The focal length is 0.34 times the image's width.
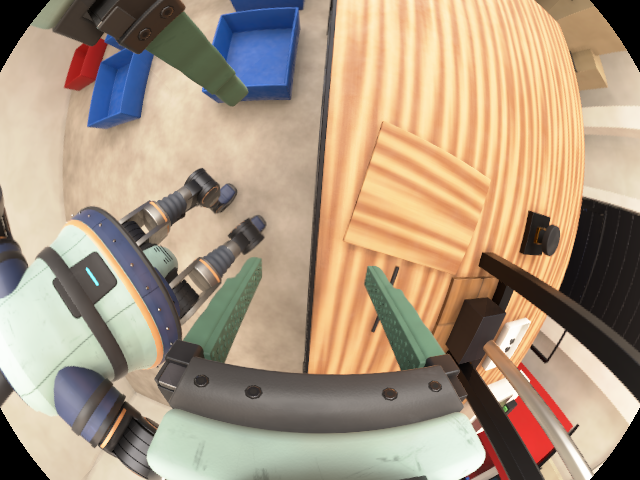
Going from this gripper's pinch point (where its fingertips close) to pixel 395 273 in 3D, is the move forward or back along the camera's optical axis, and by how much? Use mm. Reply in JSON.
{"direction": "forward", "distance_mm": 282}

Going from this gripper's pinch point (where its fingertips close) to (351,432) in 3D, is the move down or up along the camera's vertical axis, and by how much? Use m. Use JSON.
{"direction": "down", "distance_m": 0.021}

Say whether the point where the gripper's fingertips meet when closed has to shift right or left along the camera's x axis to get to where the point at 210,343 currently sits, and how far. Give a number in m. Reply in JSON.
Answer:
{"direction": "left", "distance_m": 0.039}

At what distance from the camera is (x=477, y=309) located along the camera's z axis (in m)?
0.424

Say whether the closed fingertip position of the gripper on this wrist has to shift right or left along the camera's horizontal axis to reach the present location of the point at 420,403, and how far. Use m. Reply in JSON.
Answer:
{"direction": "right", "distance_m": 0.032}

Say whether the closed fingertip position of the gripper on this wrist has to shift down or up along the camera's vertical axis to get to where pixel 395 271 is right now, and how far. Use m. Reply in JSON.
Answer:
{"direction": "down", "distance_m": 0.043}

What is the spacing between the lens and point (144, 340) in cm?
25.8

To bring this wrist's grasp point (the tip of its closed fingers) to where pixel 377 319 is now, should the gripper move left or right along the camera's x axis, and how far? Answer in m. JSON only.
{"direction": "right", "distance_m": 0.141}

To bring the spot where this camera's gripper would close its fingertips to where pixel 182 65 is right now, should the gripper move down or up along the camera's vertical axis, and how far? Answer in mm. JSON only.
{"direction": "up", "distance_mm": 96}

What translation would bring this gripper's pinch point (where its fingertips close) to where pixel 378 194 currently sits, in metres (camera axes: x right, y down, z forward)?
(0.116, -0.111, 0.231)

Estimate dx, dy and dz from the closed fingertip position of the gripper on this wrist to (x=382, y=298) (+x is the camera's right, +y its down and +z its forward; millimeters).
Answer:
(42, 11, -41)

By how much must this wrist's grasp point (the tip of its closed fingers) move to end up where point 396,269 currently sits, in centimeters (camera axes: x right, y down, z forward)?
(16.9, 3.9, 27.9)

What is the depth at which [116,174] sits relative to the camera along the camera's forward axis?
1088 millimetres

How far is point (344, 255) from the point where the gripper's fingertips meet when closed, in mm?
281

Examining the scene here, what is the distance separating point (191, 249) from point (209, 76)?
1.457 metres

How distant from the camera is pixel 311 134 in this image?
1110 millimetres

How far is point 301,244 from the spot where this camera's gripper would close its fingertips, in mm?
1131

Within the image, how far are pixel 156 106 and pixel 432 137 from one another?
1.624 metres

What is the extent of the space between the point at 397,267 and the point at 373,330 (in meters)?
0.174

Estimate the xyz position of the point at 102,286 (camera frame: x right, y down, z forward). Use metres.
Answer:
(-0.333, 0.071, 0.209)
